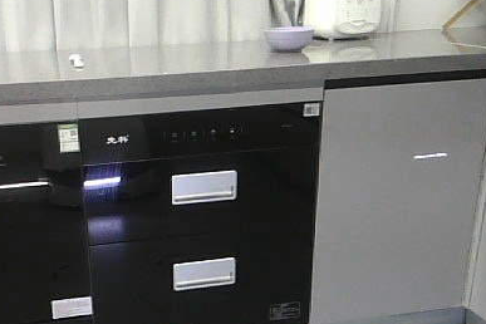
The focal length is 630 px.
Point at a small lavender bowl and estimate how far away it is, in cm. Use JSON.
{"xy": [289, 37], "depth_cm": 162.9}
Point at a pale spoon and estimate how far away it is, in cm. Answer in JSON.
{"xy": [75, 60], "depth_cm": 160.5}
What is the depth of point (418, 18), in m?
2.137
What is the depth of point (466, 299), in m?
1.811
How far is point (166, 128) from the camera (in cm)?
145.9
